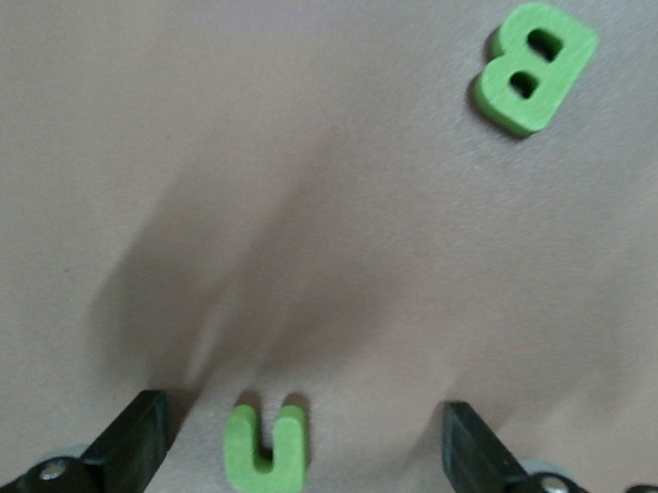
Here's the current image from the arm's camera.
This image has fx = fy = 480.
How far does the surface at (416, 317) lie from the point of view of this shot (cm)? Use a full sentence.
In this image, the depth of the surface at (416, 317) is roughly 13.9 cm.
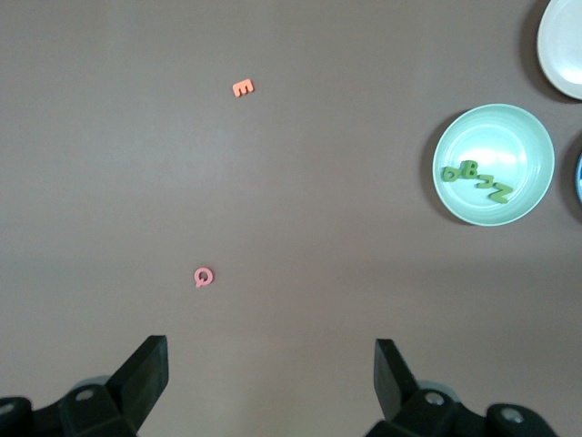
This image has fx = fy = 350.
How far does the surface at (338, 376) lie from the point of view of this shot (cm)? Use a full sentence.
In this image, the depth of the surface at (338, 376) is roughly 65.5 cm.
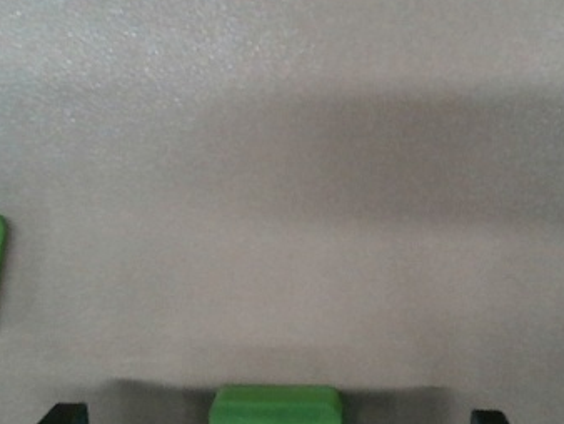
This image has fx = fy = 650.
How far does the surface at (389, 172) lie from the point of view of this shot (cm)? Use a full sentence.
In this image, the depth of the surface at (389, 172) is roughly 14.7 cm.
